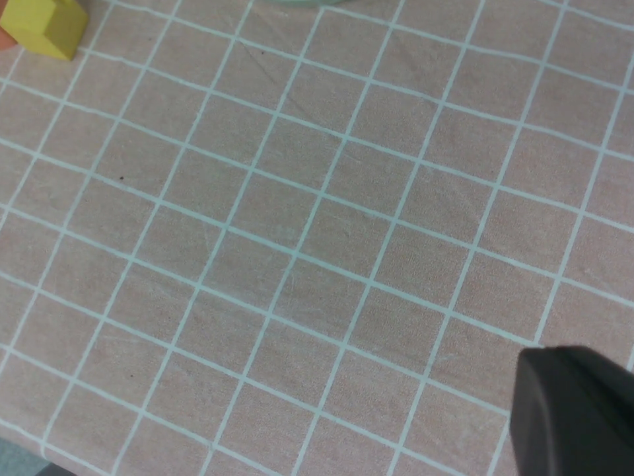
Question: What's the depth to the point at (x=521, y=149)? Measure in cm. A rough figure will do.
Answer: 35

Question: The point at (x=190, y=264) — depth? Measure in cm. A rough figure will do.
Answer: 37

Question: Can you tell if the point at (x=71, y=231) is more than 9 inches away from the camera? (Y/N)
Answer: Y

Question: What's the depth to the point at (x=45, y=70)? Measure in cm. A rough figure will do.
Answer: 42

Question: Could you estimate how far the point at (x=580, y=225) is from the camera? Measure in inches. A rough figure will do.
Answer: 13

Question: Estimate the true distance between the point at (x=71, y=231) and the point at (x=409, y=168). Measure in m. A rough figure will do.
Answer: 0.22

